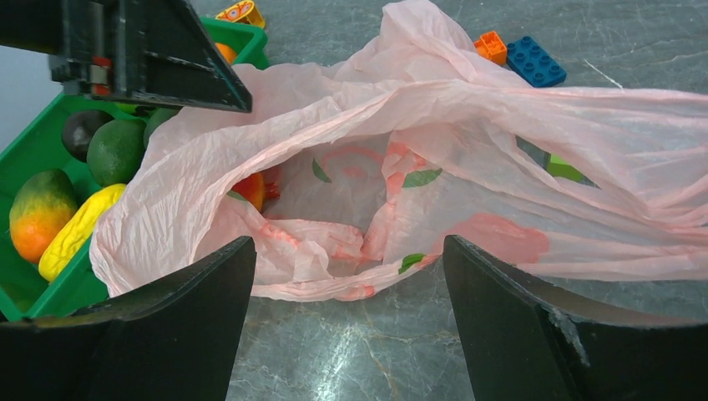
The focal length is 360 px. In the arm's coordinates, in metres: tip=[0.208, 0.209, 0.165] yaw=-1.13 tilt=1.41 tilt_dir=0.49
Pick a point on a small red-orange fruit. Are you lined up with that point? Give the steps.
Small red-orange fruit: at (250, 190)
Where the gripper would land if lowered vertically: (407, 319)
Error right in the image ≈ -0.123 m
Error up in the image ≈ 0.105 m
Image right, in the arm's axes = (cos(yaw), sin(yaw)) = (cos(-1.13), sin(-1.13)) = (0.427, -0.904)
Image up, in the arm's axes = (-sin(yaw), cos(yaw)) = (0.904, 0.427)
Move = error right × image right + error up × image up = -0.123 × (0.427, -0.904) + 0.105 × (0.904, 0.427) = (0.042, 0.156) m
Target = tip + move = (0.208, 0.209) + (0.042, 0.156) = (0.250, 0.365) m
Length of the move = √(0.042² + 0.156²) = 0.162 m
Lined up (within 0.02 m)? 0.162 ≥ 0.02, so no
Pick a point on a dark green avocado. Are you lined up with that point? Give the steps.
Dark green avocado: at (113, 150)
Where the gripper would land if lowered vertically: (407, 319)
Error right in the image ≈ -0.300 m
Error up in the image ≈ 0.181 m
Image right, in the arm's axes = (cos(yaw), sin(yaw)) = (cos(-1.13), sin(-1.13)) = (0.427, -0.904)
Image up, in the arm's axes = (-sin(yaw), cos(yaw)) = (0.904, 0.427)
Move = error right × image right + error up × image up = -0.300 × (0.427, -0.904) + 0.181 × (0.904, 0.427) = (0.036, 0.348) m
Target = tip + move = (0.208, 0.209) + (0.036, 0.348) = (0.244, 0.557) m
Length of the move = √(0.036² + 0.348²) = 0.350 m
Lined up (within 0.02 m)? 0.350 ≥ 0.02, so no
